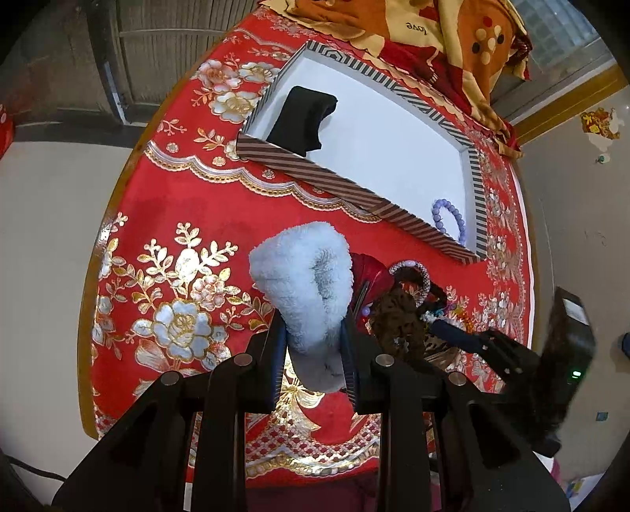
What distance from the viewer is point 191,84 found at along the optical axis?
194mm

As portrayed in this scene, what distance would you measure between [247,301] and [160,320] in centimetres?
7.7

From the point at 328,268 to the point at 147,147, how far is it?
202 mm

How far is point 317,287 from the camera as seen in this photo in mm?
103

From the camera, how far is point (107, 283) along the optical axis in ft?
0.47

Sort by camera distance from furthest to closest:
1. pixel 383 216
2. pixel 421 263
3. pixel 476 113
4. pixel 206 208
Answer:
pixel 476 113 → pixel 421 263 → pixel 383 216 → pixel 206 208

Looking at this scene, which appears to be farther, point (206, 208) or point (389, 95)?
point (389, 95)

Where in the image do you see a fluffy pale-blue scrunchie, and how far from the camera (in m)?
(303, 284), 0.096 m

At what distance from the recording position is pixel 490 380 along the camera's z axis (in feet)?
0.95

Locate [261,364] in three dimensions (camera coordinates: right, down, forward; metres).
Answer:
(-0.018, 0.037, 0.078)

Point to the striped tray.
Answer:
[315, 169]

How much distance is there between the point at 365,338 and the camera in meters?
0.09

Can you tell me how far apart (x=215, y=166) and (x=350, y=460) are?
33.1 cm

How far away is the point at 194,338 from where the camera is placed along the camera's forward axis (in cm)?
17.3

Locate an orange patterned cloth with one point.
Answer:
(433, 35)

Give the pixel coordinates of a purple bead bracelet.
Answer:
[449,220]

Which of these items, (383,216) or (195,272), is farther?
(383,216)

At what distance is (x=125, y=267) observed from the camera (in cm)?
15.6

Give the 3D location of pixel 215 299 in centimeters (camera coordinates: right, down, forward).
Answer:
(-7.9, 3.4, 18.5)

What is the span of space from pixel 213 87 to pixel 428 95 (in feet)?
1.36

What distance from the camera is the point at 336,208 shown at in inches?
9.45
